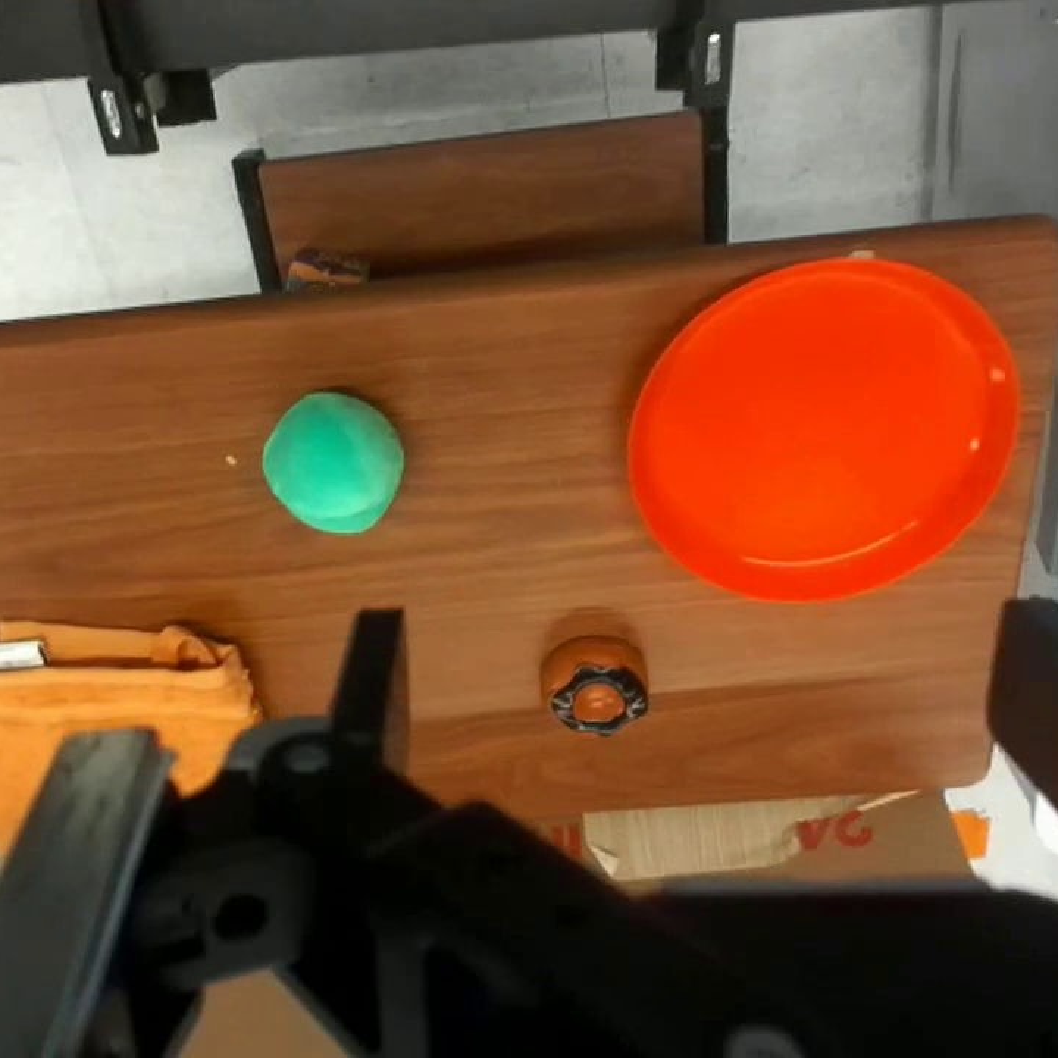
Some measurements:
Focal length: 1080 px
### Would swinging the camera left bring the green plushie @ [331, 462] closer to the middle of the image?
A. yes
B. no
A

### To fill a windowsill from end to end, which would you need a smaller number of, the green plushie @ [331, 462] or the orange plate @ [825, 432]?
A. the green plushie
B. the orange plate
B

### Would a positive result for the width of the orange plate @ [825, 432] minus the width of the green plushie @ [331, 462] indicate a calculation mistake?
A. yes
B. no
B

